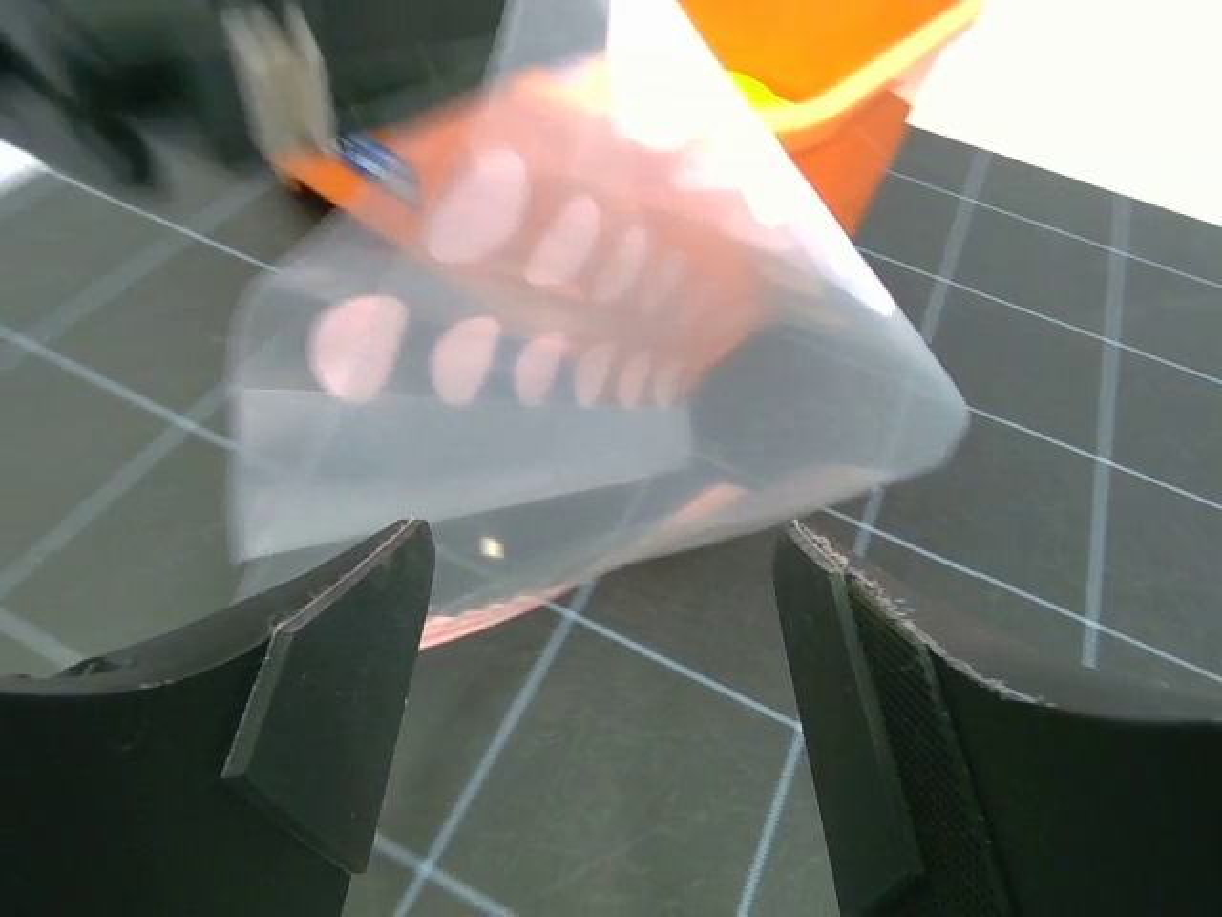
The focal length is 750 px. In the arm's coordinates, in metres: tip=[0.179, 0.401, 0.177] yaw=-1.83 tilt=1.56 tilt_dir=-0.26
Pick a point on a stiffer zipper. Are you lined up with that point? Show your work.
Stiffer zipper: at (478, 621)
Spot straight below the gripper: (573, 786)
Offset right in the image ~ -0.042 m
Offset up in the image ~ 0.063 m
Image right, in the arm's axes = (cos(yaw), sin(yaw)) = (cos(-1.83), sin(-1.83)) = (-0.256, -0.967)
Image up, in the arm's axes = (-sin(yaw), cos(yaw)) = (0.967, -0.256)
Move = offset right * image right + offset up * image up = -0.042 * (-0.256, -0.967) + 0.063 * (0.967, -0.256) = (0.072, 0.024) m
Target = tip + move = (0.179, 0.401) + (0.072, 0.024) = (0.251, 0.425) m
Length of the move = sqrt(0.072**2 + 0.024**2) = 0.076 m
Lined up (within 0.02 m)? 0.076 >= 0.02, so no
